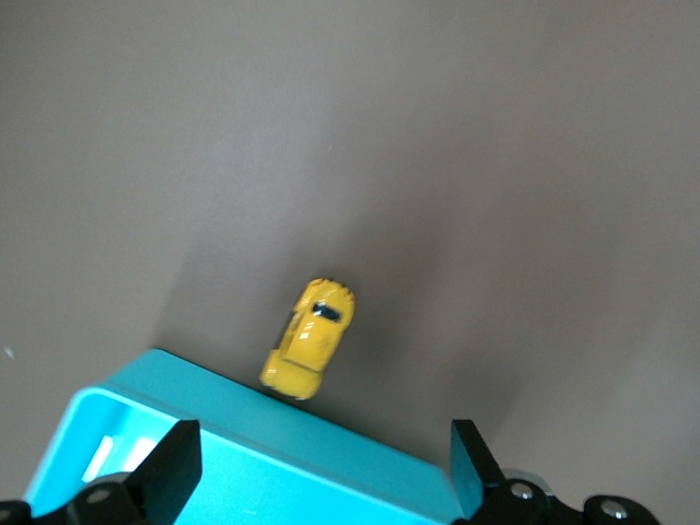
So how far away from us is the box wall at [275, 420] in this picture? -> 34.1 centimetres.
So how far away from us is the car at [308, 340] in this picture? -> 33.8 centimetres.
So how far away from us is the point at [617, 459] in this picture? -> 43.2 centimetres.
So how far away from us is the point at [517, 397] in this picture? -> 40.7 centimetres.
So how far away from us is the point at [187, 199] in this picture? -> 34.4 centimetres.
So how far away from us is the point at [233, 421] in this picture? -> 30.5 centimetres.
